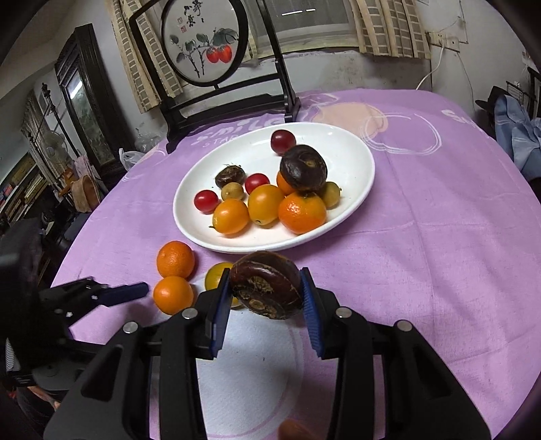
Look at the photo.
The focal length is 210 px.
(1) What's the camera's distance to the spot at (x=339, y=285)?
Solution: 0.157 m
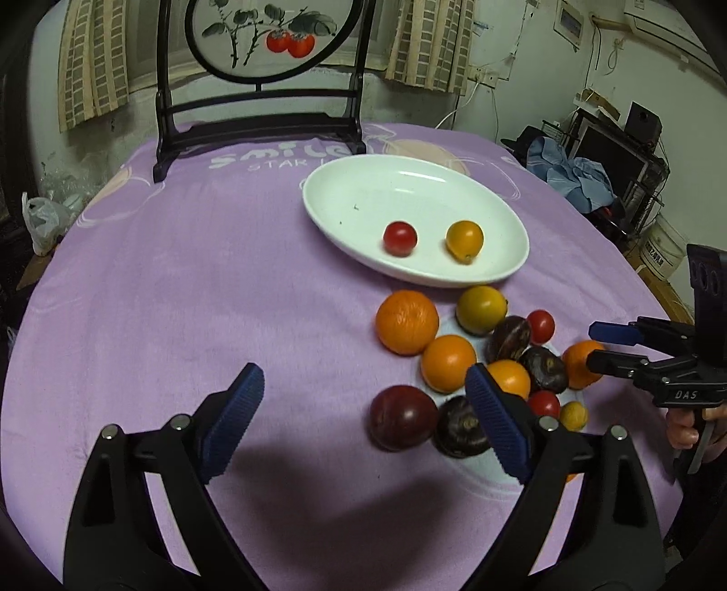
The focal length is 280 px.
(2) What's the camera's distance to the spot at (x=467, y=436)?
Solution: 0.138 m
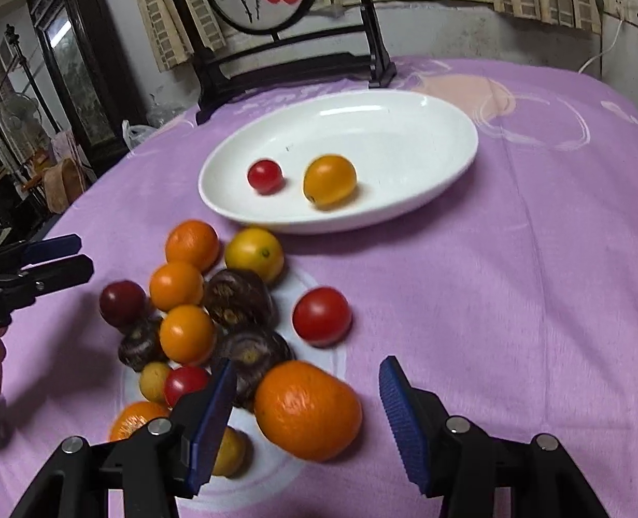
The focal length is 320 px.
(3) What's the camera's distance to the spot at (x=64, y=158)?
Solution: 1.420 m
